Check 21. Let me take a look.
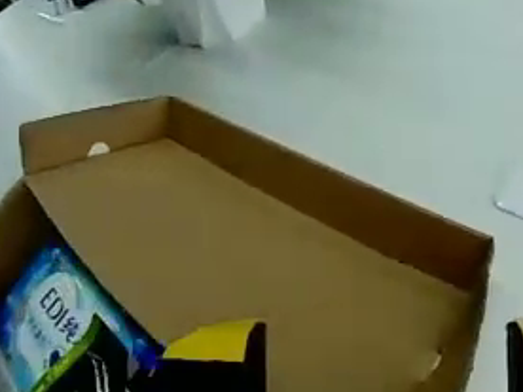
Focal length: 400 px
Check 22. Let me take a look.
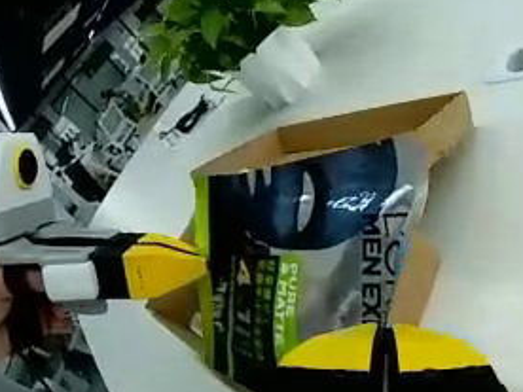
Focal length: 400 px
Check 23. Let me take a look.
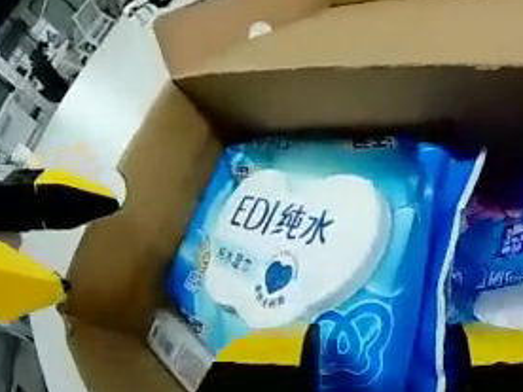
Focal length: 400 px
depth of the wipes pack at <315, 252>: 15.0 centimeters.
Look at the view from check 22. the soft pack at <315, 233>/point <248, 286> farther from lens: Point <248, 286>.
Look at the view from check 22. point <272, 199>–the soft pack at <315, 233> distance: 3.5 centimeters.
